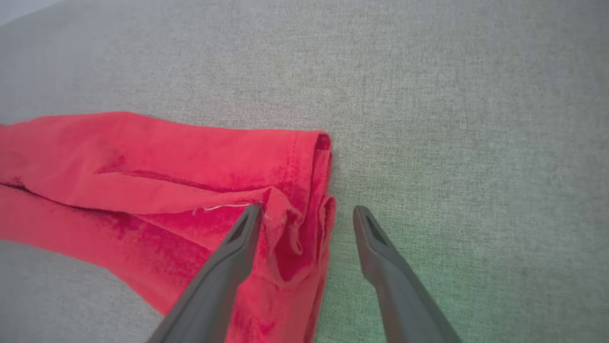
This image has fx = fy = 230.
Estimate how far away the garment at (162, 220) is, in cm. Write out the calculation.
Actual size ≈ 11.7 cm
Edges: (154, 307), (172, 122)
Apparent size = √((172 - 154)² + (307 - 122)²) = 186 px
Distance from the camera = focal length × actual size / apparent size = 230 × 11.7 / 186 = 14.5 cm
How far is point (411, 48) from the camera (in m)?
0.155
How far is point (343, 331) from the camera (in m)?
0.118
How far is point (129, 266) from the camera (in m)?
0.131
